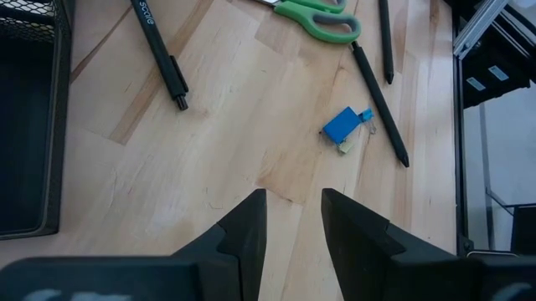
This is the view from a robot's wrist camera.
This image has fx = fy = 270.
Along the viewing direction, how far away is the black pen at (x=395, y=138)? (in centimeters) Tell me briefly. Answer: 27.8cm from the camera.
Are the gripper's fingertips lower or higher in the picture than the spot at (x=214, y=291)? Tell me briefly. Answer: In the picture, the gripper's fingertips appear higher than the spot at (x=214, y=291).
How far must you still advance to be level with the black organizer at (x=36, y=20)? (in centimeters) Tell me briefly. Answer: 6.5cm from the fingertips.
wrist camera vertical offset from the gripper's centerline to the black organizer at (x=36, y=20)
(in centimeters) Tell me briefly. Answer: About 7.3cm up.
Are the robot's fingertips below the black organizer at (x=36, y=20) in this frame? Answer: Yes.
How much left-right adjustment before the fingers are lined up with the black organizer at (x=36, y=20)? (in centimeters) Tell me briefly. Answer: Maybe 13.7cm left.
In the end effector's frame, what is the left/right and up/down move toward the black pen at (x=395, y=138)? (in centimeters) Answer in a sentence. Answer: Go 11.8cm right and 2.5cm down.
